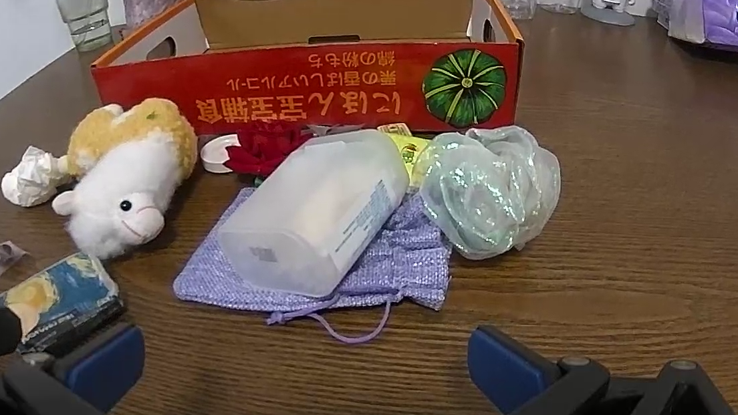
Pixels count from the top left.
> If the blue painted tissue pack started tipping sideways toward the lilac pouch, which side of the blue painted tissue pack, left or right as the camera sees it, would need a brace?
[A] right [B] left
[A]
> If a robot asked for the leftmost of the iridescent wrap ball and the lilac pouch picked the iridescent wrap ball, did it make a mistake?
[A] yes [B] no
[A]
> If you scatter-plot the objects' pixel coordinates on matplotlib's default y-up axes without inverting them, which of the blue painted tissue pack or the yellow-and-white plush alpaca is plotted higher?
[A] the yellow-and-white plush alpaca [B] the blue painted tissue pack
[B]
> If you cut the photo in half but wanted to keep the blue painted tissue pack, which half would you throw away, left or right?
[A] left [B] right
[B]
